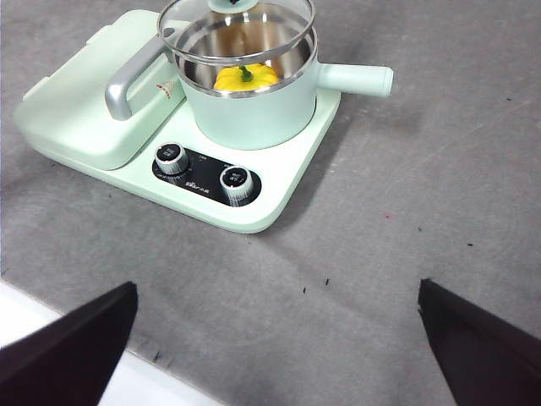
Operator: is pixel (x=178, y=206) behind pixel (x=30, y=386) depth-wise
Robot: yes
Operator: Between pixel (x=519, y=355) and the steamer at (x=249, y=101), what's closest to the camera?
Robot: pixel (x=519, y=355)
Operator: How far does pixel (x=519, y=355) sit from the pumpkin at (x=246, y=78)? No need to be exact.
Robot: 0.37m
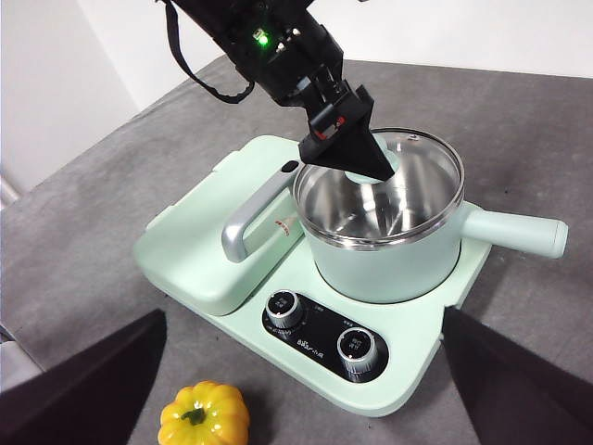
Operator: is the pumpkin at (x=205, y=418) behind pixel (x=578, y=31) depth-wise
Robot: no
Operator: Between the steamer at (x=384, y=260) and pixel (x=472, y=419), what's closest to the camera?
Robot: pixel (x=472, y=419)
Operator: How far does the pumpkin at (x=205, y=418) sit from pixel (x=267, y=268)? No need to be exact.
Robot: 0.16m
